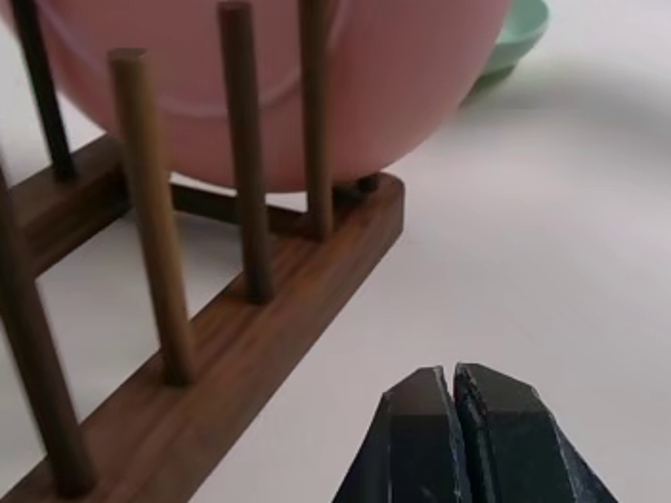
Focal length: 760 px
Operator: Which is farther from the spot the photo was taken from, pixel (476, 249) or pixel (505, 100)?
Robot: pixel (505, 100)
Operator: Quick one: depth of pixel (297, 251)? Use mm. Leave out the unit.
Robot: 234
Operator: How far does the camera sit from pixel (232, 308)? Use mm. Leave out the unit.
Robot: 208
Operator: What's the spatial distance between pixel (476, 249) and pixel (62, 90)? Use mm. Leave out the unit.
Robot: 152
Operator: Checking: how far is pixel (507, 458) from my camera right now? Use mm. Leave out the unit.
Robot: 72
